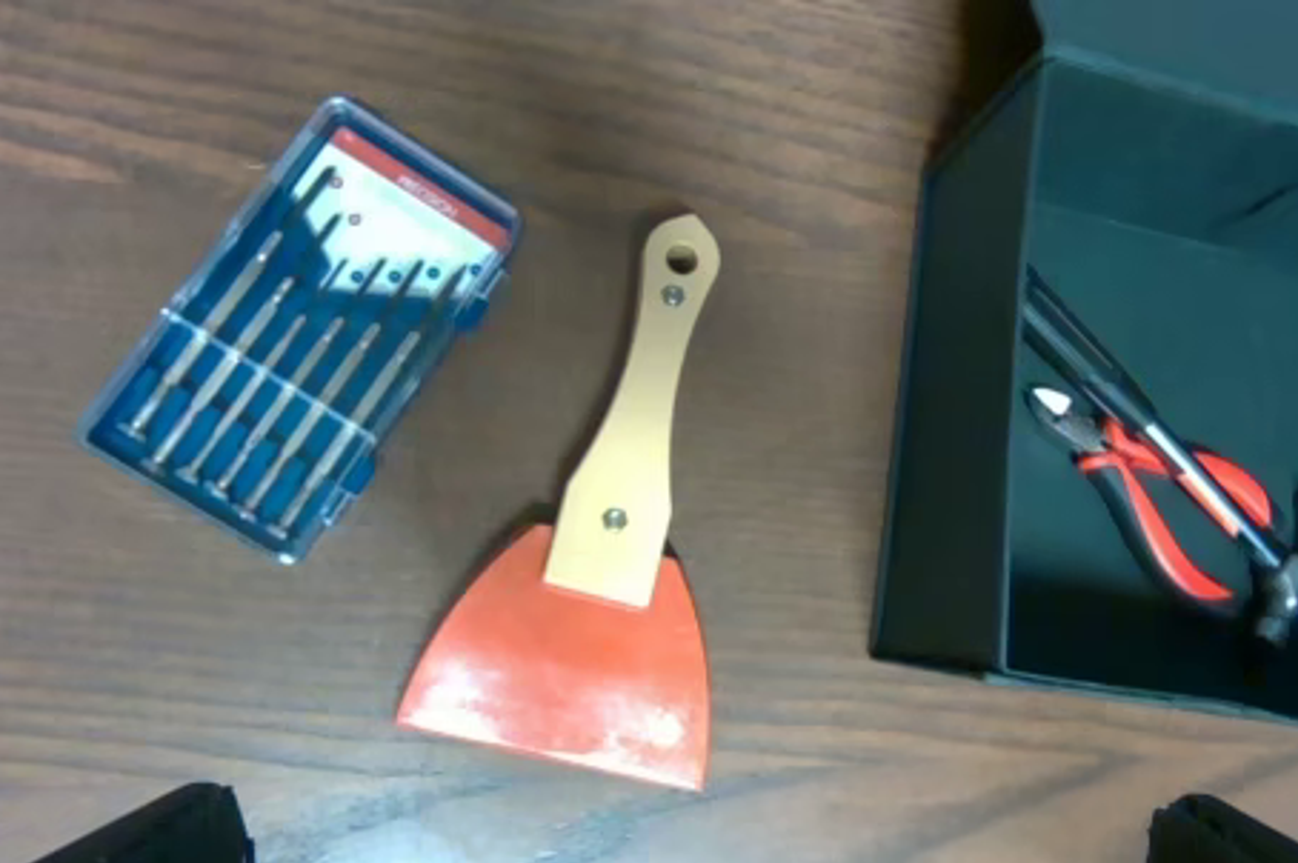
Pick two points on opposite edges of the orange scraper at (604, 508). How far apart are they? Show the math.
Physical size ≈ 17.5 cm
Edges: (548, 758), (669, 220)
Size in pixels = √((669 − 548)² + (758 − 220)²) = 551 px
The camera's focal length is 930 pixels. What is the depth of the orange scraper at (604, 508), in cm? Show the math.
Distance = focal length × physical size / size in pixels = 930 × 17.5 / 551 = 29.5 cm
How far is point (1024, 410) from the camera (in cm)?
33.7
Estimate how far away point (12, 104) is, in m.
0.279
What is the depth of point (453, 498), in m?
0.295
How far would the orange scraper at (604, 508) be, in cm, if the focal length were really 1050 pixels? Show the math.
Distance = focal length × physical size / size in pixels = 1050 × 17.5 / 551 = 33.3 cm
